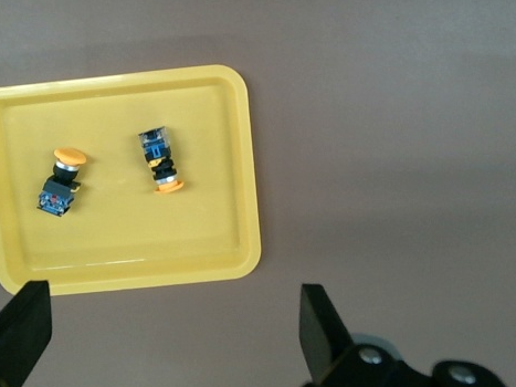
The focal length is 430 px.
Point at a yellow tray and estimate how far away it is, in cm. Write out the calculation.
Pixel: (125, 236)
Endpoints: (106, 77), (126, 288)
Apparent size = √((126 − 106)² + (288 − 77)²) = 212 px
Actual size ≈ 26.5 cm
Depth = focal length × actual size ÷ apparent size = 430 × 26.5 ÷ 212 = 53.8 cm
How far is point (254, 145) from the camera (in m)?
0.543
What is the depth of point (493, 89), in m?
0.533
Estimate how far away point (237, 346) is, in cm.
57.4
